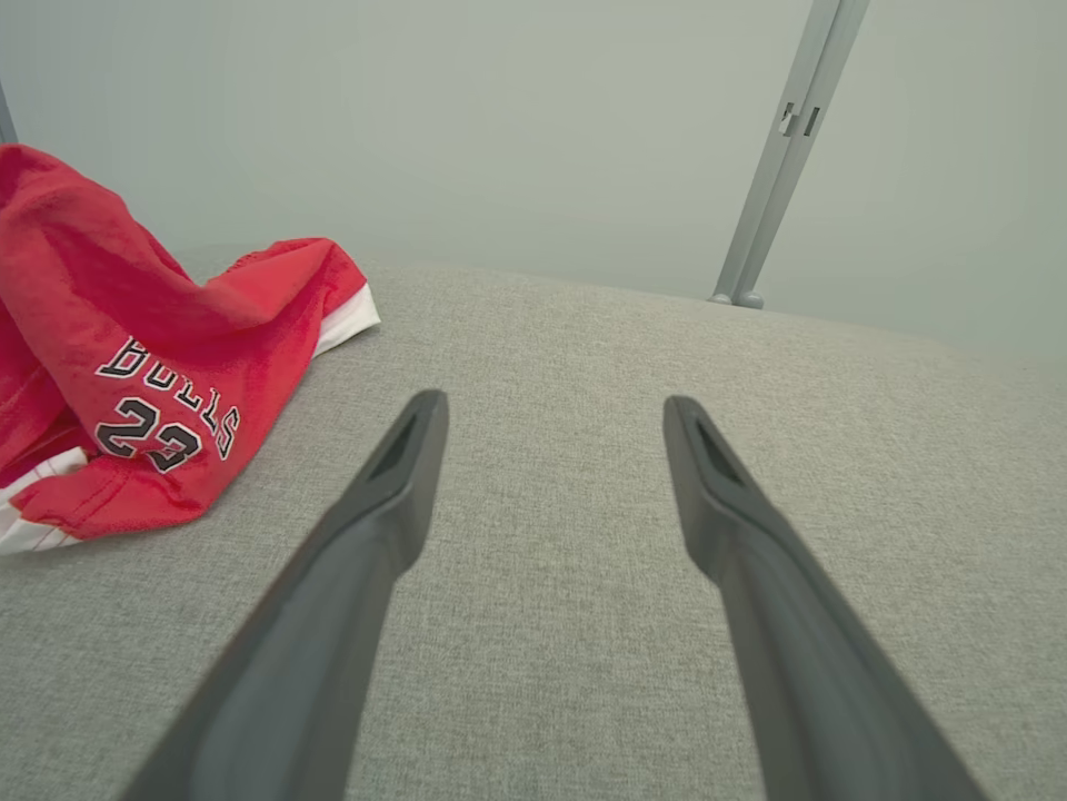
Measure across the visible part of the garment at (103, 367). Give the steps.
Physical span ≈ 12.9 cm
Edge pixels: (103, 188), (103, 535)
Span in the image = 535 - 188 = 347 px
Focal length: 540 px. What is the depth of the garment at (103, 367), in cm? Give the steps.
Depth = focal length · physical span / span in the image = 540 · 12.9 / 347 = 20.1 cm
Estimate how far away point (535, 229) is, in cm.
72.5
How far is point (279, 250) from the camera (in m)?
0.328
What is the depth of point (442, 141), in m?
0.663
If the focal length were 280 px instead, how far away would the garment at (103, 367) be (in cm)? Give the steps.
Depth = focal length · physical span / span in the image = 280 · 12.9 / 347 = 10.4 cm
